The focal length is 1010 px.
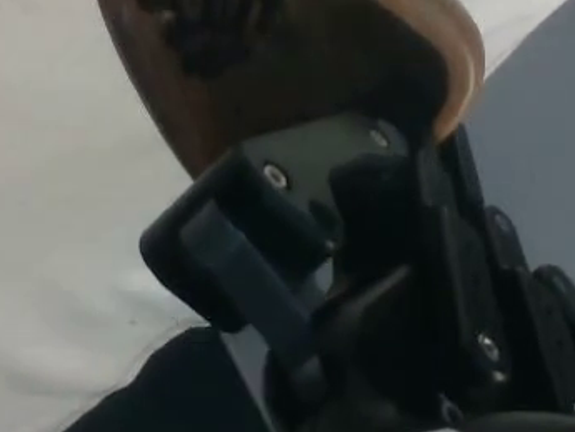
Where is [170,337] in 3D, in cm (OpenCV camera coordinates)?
(-10.5, 11.0, 90.7)

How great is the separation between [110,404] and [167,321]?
0.214 metres

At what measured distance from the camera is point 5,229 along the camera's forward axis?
58.1 centimetres

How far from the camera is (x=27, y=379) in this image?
0.813 metres

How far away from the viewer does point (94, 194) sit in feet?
1.966

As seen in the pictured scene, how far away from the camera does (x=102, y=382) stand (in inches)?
36.31

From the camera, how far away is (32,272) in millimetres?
648

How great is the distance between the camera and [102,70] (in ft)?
1.627

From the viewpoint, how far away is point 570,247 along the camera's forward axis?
1244 millimetres

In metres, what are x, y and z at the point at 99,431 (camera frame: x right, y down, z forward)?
(-0.205, 0.234, 1.091)

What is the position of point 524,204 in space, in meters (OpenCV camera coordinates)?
(0.293, -0.014, 1.264)

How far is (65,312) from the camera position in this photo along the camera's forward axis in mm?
732

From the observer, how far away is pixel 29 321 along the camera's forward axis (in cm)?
71.1

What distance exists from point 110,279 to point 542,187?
692 mm
